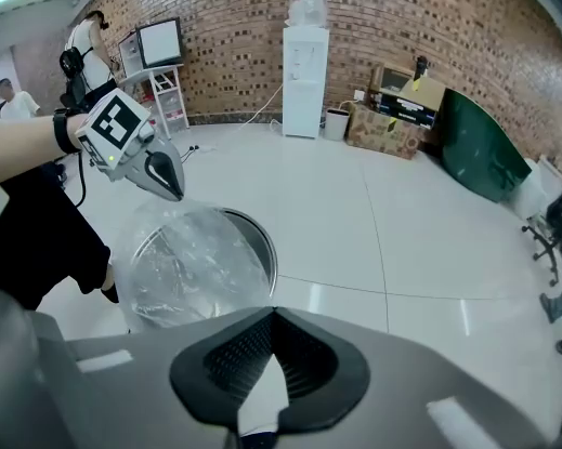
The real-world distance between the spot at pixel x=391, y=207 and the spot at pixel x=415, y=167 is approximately 72.6 centimetres.
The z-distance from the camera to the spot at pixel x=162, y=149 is 22.2 centimetres.
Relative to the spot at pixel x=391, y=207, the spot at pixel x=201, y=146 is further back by 47.2 centimetres.
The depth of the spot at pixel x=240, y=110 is 154.8 centimetres.
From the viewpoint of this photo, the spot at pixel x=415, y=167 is 107.5 centimetres away.
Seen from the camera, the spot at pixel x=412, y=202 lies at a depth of 77.4 centimetres.
